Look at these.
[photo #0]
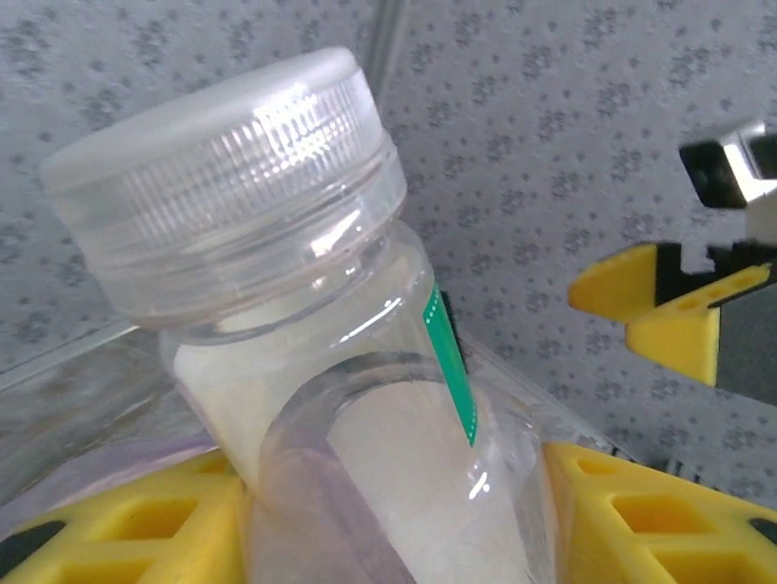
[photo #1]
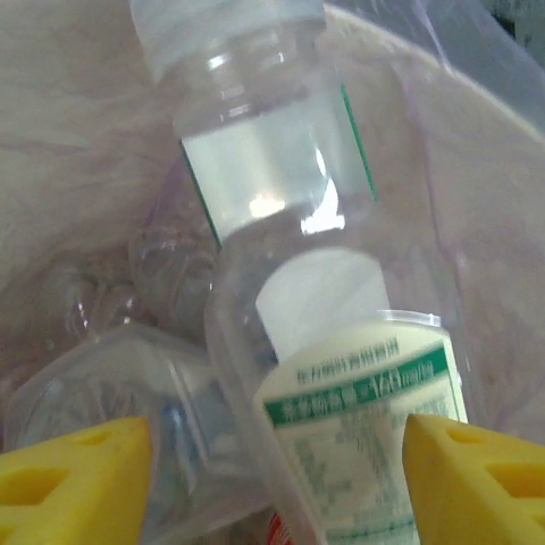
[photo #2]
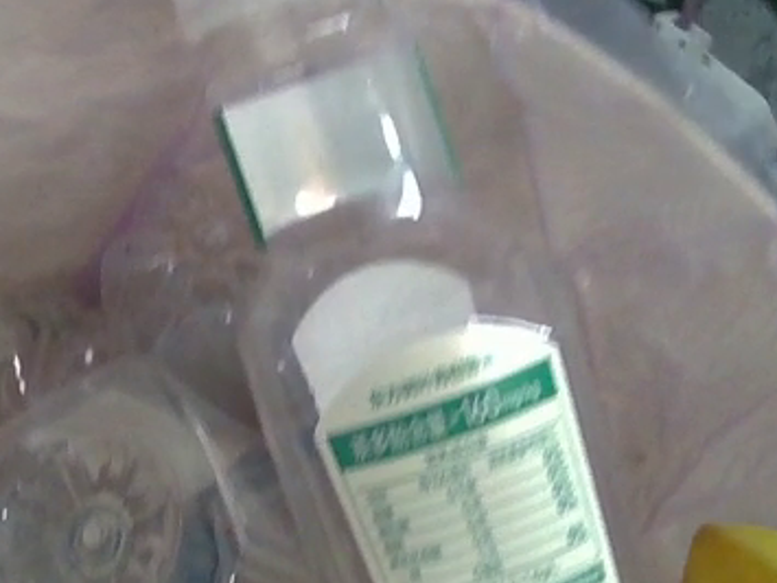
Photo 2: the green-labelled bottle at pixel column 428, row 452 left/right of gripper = right
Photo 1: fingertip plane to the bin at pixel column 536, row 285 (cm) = 5.0
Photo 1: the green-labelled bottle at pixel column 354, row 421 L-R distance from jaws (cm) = 1.7 right
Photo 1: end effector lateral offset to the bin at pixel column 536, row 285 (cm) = 7.8 right
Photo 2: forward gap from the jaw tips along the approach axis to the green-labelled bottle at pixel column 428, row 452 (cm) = 4.8
